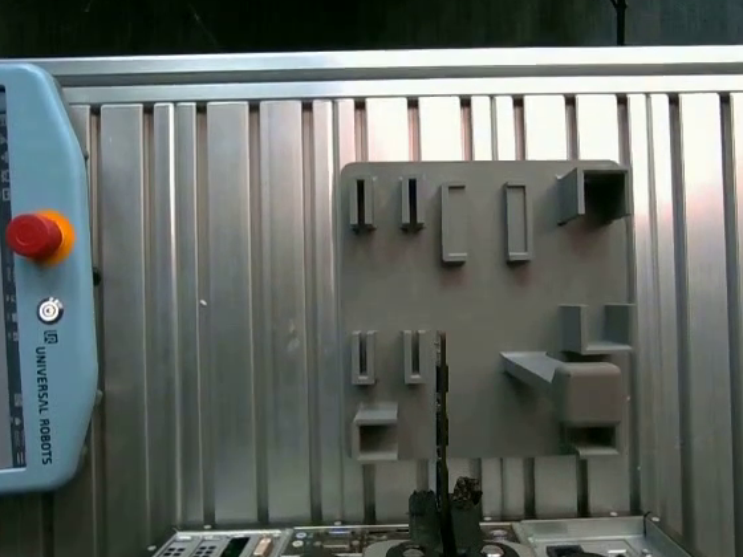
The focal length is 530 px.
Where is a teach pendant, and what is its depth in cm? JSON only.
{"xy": [24, 275], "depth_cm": 35.1}
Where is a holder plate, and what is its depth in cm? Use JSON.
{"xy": [488, 314], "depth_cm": 38.4}
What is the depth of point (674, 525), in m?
0.390
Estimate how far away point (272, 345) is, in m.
0.387
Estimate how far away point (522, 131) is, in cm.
39.6
